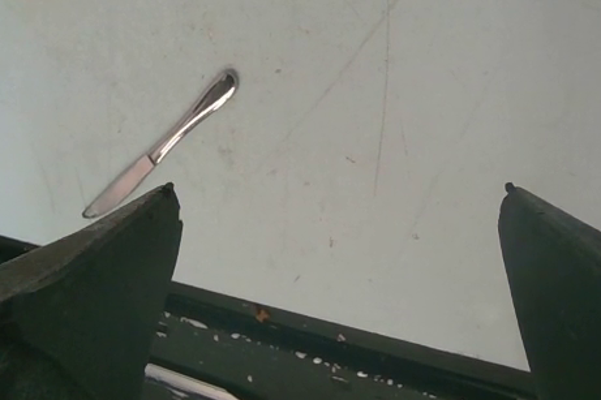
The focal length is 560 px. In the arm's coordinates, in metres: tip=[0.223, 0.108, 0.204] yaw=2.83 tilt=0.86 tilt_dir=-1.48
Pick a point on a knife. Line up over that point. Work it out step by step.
Knife: pixel (226, 84)
Where the gripper would land: (476, 125)
Offset right in the image ≈ -0.173 m
Offset up in the image ≈ 0.021 m
Image right, in the arm's axes = (cos(yaw), sin(yaw)) = (cos(2.83), sin(2.83)) = (-0.952, 0.307)
Image up, in the arm's axes = (-sin(yaw), cos(yaw)) = (-0.307, -0.952)
Move = offset right × image right + offset up × image up = -0.173 × (-0.952, 0.307) + 0.021 × (-0.307, -0.952) = (0.158, -0.073) m
Goal = tip + move = (0.223, 0.108) + (0.158, -0.073) = (0.381, 0.035) m
Distance to move = √(0.158² + (-0.073)²) = 0.174 m
Lined up to begin with (within 0.02 m)? 0.174 ≥ 0.02, so no
